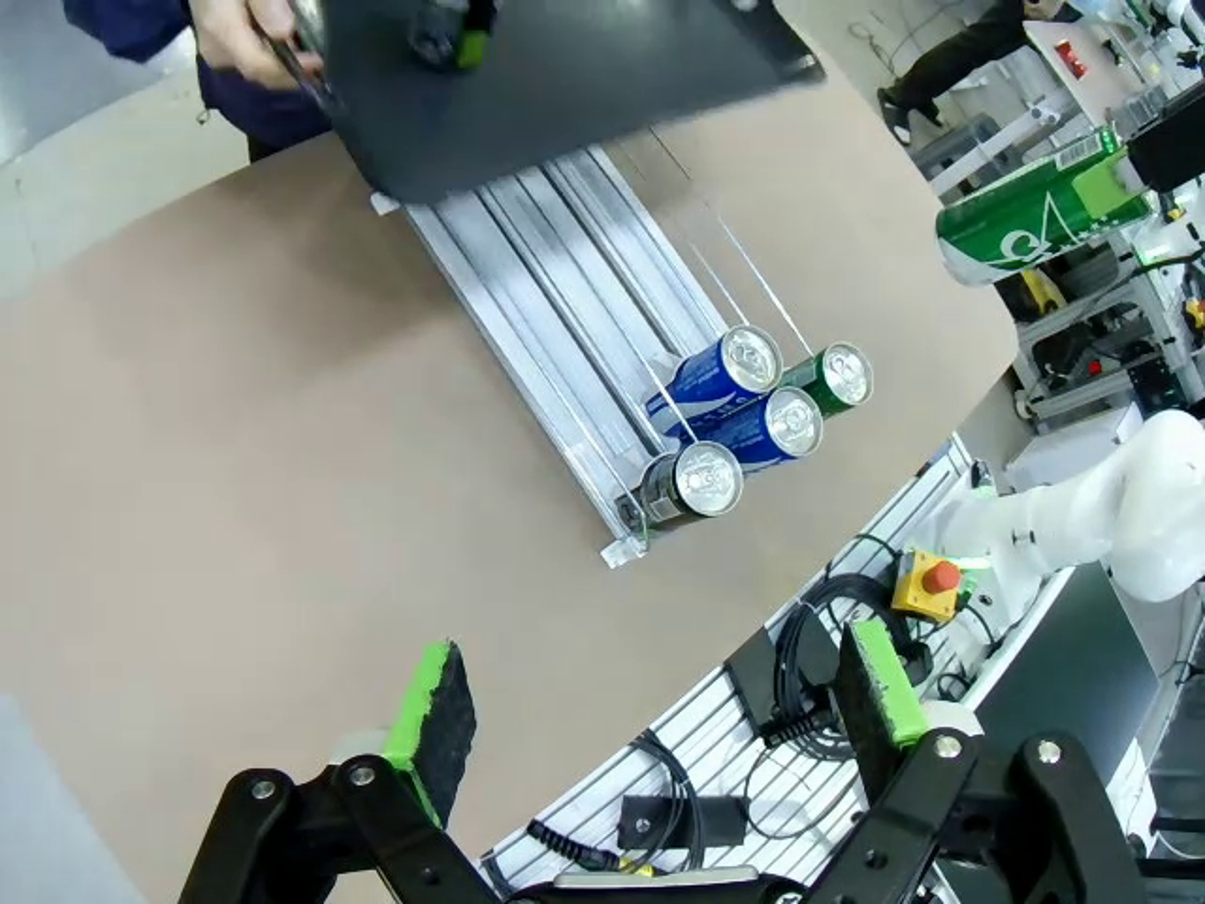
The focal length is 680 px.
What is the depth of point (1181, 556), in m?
0.52
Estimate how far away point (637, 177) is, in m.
0.66
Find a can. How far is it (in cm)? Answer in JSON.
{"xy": [729, 375], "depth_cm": 47.0}
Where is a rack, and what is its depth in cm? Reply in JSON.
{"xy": [575, 287], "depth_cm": 59.4}
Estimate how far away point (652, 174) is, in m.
0.66
